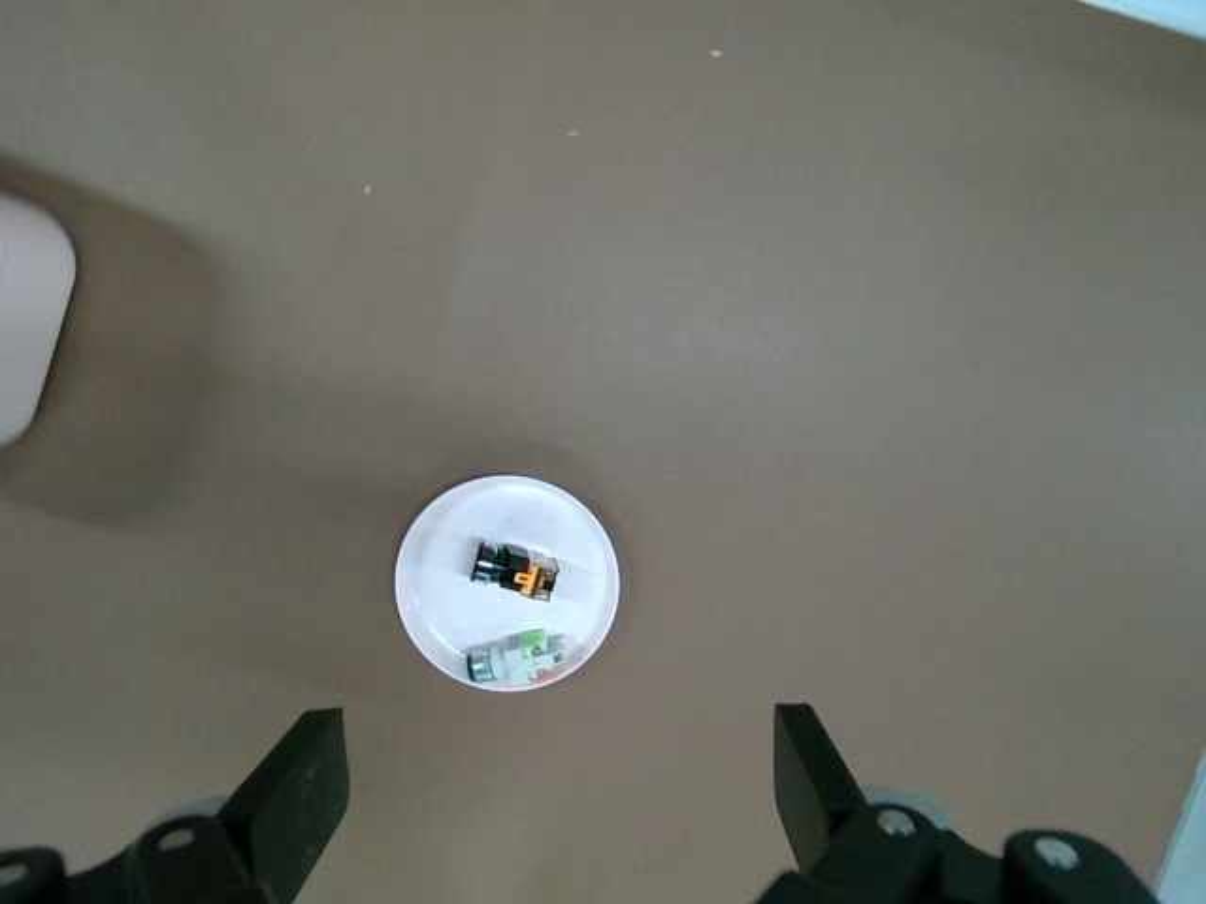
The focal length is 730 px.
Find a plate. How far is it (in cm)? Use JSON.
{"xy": [449, 613], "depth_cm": 61.5}
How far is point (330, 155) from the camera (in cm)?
56.9
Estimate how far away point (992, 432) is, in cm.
62.1
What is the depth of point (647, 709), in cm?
63.8
